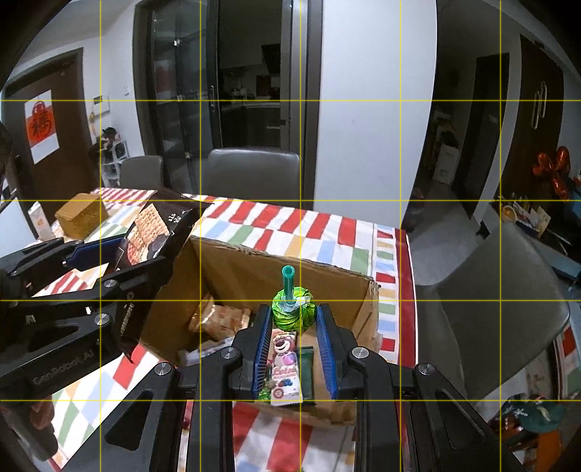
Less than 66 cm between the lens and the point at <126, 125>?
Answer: No
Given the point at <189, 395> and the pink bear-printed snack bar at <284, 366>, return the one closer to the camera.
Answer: The point at <189, 395>
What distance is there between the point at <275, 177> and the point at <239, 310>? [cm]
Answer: 48 cm
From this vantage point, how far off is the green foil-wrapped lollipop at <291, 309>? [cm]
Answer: 11 cm
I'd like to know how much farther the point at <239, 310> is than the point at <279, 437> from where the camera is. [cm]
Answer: 12 cm
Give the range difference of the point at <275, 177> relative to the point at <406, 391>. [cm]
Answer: 62 cm
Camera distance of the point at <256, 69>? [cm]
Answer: 265 cm
